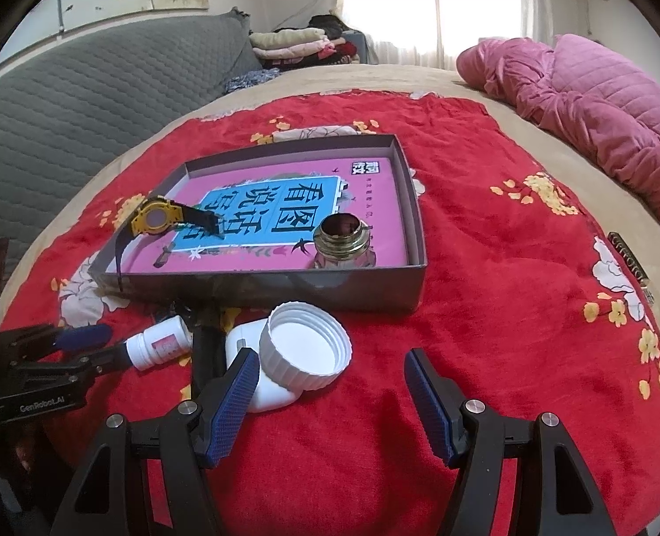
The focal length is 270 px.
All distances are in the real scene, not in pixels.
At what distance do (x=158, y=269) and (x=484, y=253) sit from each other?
288 mm

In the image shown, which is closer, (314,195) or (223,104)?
(314,195)

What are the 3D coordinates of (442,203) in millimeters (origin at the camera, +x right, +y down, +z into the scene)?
(106, -62, 237)

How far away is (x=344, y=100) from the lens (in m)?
0.541

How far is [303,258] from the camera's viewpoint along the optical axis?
0.661ft

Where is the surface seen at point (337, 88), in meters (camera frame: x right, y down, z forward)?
(0.023, -0.585, 0.742)

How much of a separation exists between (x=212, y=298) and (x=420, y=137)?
1.168 ft

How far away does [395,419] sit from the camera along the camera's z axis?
12.0cm

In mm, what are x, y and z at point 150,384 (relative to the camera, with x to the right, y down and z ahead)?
(-124, 78, 144)

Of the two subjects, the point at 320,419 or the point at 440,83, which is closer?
the point at 320,419

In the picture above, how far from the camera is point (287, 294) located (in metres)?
0.167

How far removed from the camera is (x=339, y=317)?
17.3cm

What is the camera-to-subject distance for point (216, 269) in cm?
20.7

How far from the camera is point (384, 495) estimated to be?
3.56 inches

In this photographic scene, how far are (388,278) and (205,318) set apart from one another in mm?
123

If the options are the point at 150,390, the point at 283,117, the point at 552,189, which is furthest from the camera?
the point at 283,117

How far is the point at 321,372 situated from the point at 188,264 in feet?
0.519

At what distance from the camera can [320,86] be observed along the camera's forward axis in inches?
31.33

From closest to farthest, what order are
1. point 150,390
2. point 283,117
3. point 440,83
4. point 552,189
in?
1. point 150,390
2. point 552,189
3. point 283,117
4. point 440,83

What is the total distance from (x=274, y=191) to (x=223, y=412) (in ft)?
0.807

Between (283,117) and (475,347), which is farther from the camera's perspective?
(283,117)

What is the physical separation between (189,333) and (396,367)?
0.137m

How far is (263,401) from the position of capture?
0.419ft
